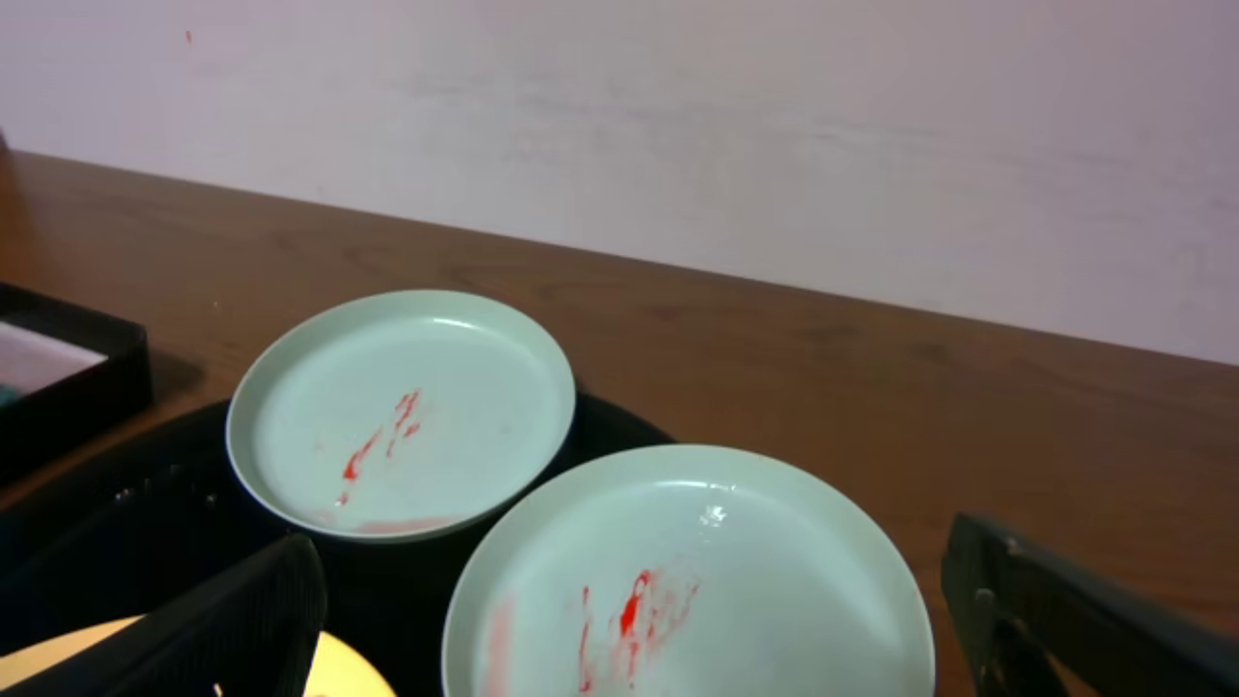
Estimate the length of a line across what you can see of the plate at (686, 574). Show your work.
Physical size ≈ 18.3 cm
Opposite edges: (465, 571), (908, 571)
Size in the image = 908 − 465 = 443 px
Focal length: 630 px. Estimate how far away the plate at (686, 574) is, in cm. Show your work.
Distance = focal length × physical size / size in the image = 630 × 18.3 / 443 = 26.0 cm
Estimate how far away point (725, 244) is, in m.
0.591
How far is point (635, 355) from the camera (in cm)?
46.8
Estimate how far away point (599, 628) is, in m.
0.258
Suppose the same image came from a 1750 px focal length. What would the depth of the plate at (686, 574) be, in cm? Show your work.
Distance = focal length × physical size / size in the image = 1750 × 18.3 / 443 = 72.3 cm
